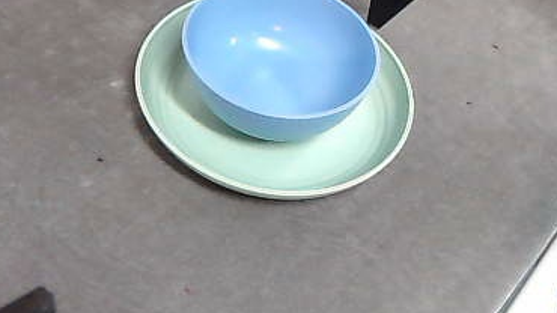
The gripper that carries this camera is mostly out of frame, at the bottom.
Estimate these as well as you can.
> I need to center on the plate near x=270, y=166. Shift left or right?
left
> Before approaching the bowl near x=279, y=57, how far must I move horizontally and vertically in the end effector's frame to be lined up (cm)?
left 2.4cm; down 5.4cm
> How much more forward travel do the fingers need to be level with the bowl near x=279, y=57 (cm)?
41.0cm
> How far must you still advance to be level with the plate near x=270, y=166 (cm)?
32.3cm
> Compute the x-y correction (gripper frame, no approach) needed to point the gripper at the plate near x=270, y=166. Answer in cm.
left 2.8cm; down 10.9cm
